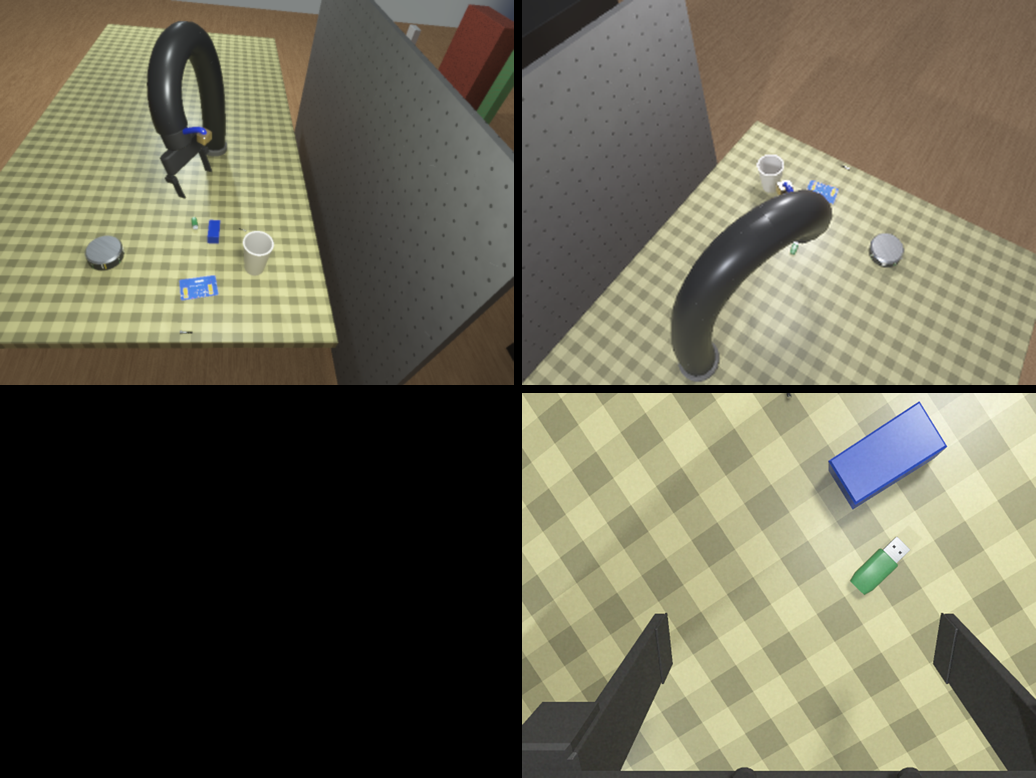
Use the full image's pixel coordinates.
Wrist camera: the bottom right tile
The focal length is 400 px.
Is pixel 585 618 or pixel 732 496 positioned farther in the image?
pixel 585 618

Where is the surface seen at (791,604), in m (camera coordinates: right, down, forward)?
(0.009, 0.013, 0.271)

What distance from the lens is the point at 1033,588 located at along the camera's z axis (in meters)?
0.251

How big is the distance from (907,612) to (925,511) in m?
0.065

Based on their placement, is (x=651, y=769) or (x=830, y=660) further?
(x=651, y=769)

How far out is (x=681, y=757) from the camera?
0.290 metres

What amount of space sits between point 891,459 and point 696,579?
0.481 ft

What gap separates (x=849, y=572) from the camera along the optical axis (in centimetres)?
26.4

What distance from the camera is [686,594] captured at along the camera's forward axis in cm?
28.0

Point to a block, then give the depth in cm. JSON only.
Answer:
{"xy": [886, 455], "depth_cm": 22.6}

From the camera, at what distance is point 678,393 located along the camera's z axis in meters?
0.268

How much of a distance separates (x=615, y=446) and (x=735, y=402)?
8.8 cm

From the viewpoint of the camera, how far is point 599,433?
27.8 centimetres

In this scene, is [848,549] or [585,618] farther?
[585,618]

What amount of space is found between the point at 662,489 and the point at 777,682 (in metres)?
0.155

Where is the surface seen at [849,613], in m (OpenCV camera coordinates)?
(0.046, 0.019, 0.266)

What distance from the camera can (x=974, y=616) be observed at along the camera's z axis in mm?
256

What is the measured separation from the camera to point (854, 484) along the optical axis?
22.9 centimetres

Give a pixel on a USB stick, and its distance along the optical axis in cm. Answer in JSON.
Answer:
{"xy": [878, 566], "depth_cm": 25.2}
